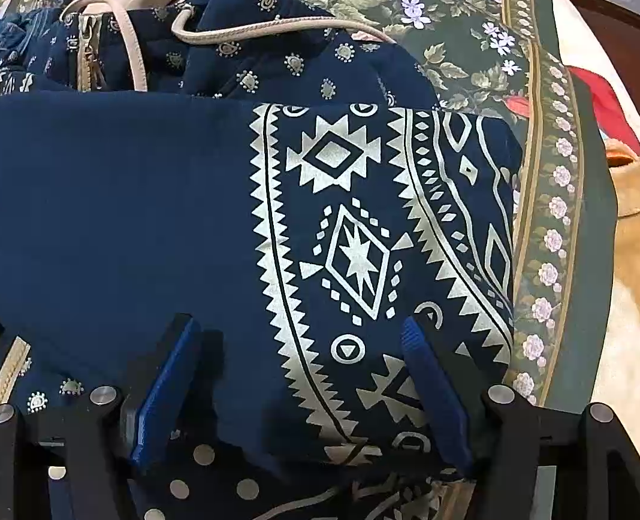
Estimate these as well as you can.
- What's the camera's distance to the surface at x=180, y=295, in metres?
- Approximately 0.117 metres.
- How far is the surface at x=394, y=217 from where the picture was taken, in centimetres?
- About 12.2 centimetres.
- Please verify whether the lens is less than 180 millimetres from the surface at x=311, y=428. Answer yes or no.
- yes
